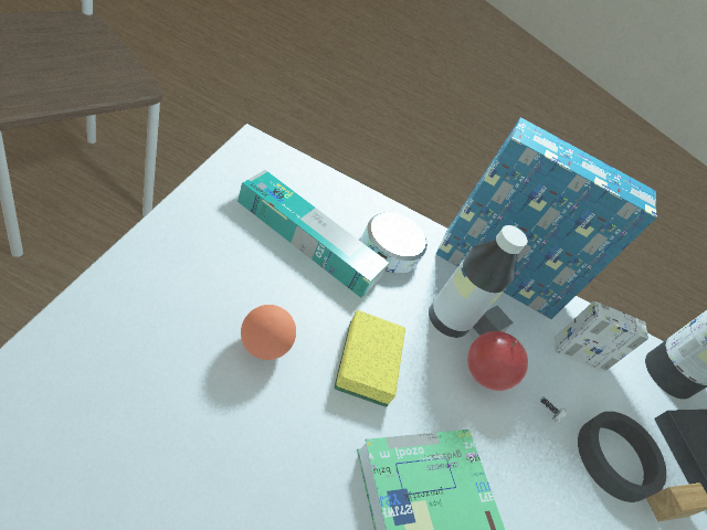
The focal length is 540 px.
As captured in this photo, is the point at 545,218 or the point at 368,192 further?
the point at 368,192

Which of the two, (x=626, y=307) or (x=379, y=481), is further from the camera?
(x=626, y=307)

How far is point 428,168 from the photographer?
2412 mm

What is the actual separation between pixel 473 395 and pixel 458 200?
178.9cm

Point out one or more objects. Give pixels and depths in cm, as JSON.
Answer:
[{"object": "box", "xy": [600, 337], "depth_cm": 67.4}, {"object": "block", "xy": [493, 321], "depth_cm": 66.9}, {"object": "ball", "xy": [268, 331], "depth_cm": 52.9}]

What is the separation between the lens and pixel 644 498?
596mm

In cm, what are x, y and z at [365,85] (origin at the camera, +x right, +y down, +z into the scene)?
(5.8, -89.7, 270.2)

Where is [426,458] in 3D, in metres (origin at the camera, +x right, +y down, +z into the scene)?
(0.071, 0.188, 0.525)

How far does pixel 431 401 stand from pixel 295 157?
1.335 feet

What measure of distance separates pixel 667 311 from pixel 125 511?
7.893 ft

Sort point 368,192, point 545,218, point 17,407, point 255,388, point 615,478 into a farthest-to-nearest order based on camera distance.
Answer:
point 368,192, point 545,218, point 615,478, point 255,388, point 17,407

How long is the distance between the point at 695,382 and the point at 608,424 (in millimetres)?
154

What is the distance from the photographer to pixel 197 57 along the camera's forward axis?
238.3cm

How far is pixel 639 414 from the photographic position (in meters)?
0.690

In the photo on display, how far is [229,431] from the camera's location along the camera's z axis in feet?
1.662

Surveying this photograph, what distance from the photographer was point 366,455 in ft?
1.699

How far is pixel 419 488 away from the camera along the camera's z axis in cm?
50.3

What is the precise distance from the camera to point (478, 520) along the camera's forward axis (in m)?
0.502
